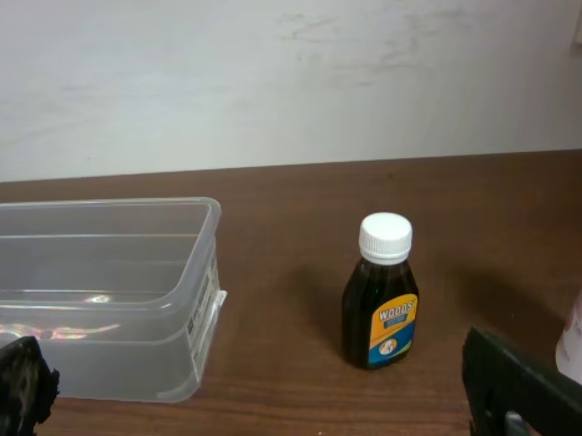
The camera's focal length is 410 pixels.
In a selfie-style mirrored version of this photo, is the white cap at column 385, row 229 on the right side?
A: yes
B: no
B
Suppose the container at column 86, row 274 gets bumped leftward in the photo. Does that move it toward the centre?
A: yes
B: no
B
